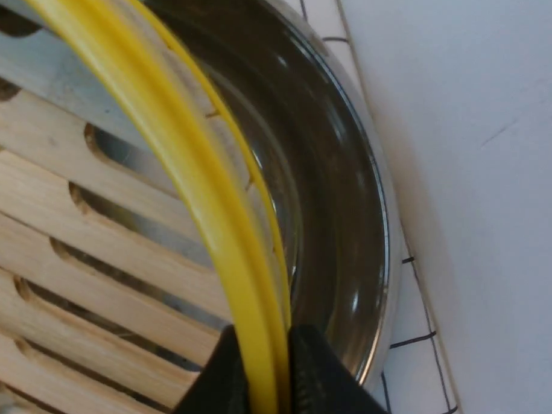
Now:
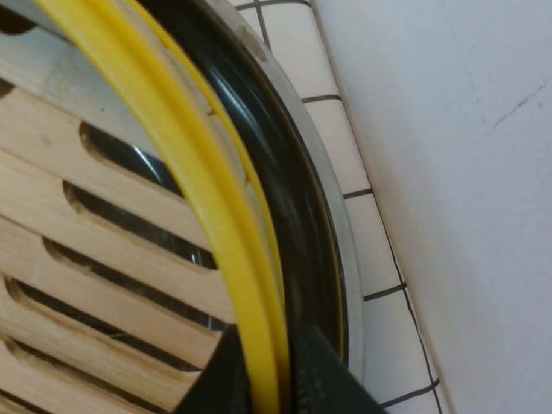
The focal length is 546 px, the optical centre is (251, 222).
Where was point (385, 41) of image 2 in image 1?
[408, 71]
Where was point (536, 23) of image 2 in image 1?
[517, 71]
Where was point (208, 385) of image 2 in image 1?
on the gripper
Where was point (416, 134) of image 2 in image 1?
[428, 142]
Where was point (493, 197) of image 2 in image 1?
[483, 191]
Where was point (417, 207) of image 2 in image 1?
[425, 198]
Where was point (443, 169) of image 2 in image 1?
[447, 169]
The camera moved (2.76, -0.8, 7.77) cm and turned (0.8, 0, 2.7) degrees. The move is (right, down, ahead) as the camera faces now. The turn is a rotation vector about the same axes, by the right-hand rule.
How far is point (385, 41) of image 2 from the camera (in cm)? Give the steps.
In image 1: (408, 71)
Lens distortion: small
Without the rotation = (408, 71) rotated by (-0.8, 0, -2.7) degrees = (400, 72)
Parallax in y = 72 - 41 = 31 px
Pixels from centre = 72 - 222 = -150 px
Depth = (focal length · move down - pixels from centre · move ahead) / parallax = (546 · (-0.8) - (-150) · 7.77) / 31 = (-436.8 - (-1165.5)) / 31 = 728.7 / 31 = 23.5 cm
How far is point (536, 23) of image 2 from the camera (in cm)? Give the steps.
In image 1: (517, 71)
Lens distortion: small
Without the rotation = (517, 71) rotated by (-0.8, 0, -2.7) degrees = (509, 67)
Parallax in y = 67 - 23 = 44 px
Pixels from centre = 67 - 222 = -155 px
Depth = (focal length · move down - pixels from centre · move ahead) / parallax = (546 · (-0.8) - (-155) · 7.77) / 44 = (-436.8 - (-1204.35)) / 44 = 767.55 / 44 = 17.4 cm
